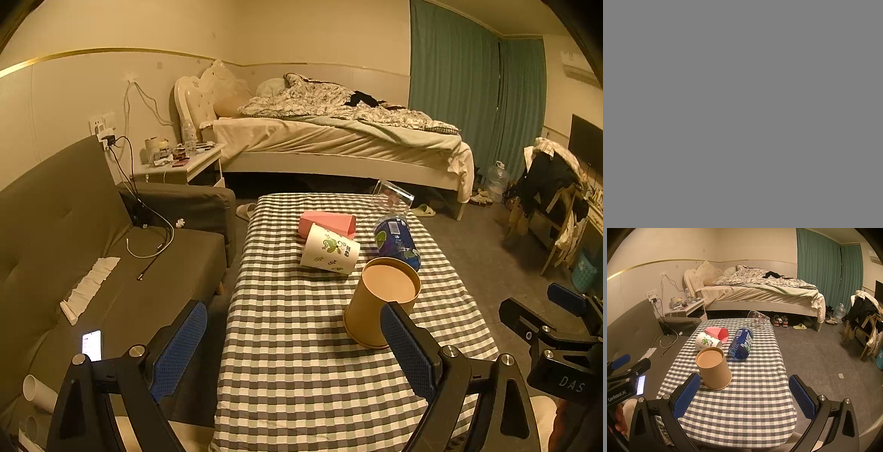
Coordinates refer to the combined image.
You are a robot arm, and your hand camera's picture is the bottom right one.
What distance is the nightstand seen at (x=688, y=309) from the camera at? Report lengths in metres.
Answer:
1.022
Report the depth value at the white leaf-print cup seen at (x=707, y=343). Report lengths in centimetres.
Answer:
34.2
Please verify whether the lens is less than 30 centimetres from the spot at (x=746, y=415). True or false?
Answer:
true
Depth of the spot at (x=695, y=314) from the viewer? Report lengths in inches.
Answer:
51.9
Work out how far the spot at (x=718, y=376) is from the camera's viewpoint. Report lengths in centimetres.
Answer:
24.2
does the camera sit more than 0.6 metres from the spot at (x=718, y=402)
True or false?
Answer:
false
